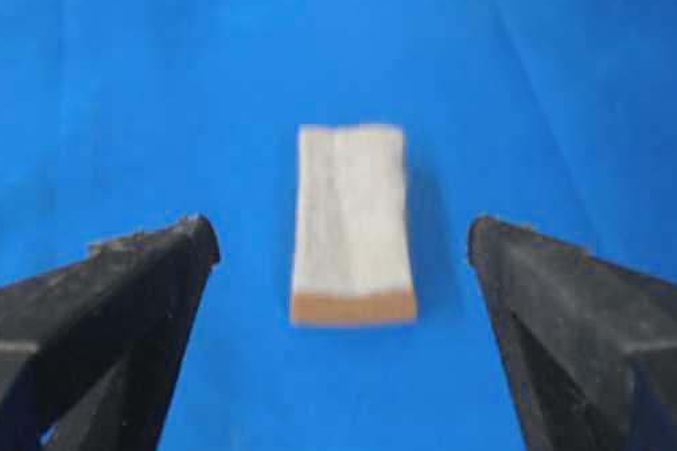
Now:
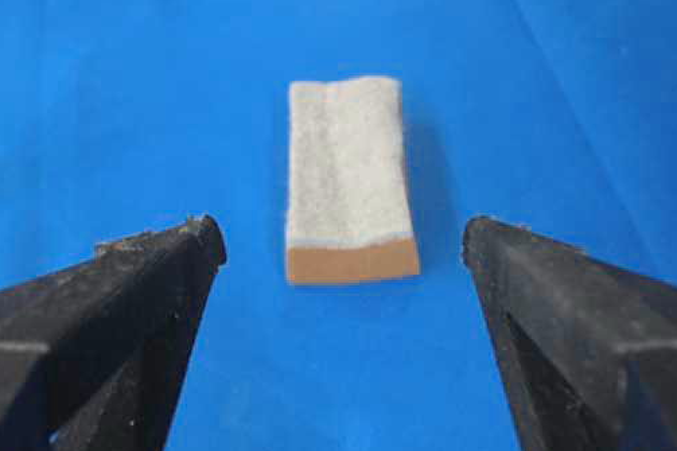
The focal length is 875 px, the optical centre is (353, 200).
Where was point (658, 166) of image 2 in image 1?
[645, 223]
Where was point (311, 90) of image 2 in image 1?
[320, 138]
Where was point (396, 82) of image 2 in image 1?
[400, 135]
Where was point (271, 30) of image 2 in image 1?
[282, 71]
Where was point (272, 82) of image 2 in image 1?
[282, 124]
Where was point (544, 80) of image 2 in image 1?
[541, 132]
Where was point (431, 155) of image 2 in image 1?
[431, 203]
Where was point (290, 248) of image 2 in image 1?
[295, 292]
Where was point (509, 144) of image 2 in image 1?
[505, 196]
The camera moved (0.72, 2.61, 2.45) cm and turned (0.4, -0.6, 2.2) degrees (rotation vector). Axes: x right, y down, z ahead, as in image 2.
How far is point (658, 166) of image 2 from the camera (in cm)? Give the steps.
Match in image 1: (645, 223)
Lens distortion: small
Corrected for the turn = (645, 223) rotated by (-0.4, 0.6, -2.2) degrees = (656, 218)
Shift in y = 218 - 166 = 52 px
Pixels from centre = 218 - 200 = 18 px
Depth = (focal length · move down - pixels from centre · move ahead) / shift = (875 · 2.61 - 18 · 2.45) / 52 = (2283.75 - 44.1) / 52 = 2239.65 / 52 = 43.1 cm
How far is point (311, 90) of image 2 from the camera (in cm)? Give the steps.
Match in image 1: (320, 138)
Lens distortion: small
Corrected for the turn = (320, 138) rotated by (-0.4, 0.6, -2.2) degrees = (327, 145)
Shift in y = 145 - 90 = 55 px
Pixels from centre = 145 - 200 = -55 px
Depth = (focal length · move down - pixels from centre · move ahead) / shift = (875 · 2.61 - (-55) · 2.45) / 55 = (2283.75 - (-134.75)) / 55 = 2418.5 / 55 = 44.0 cm
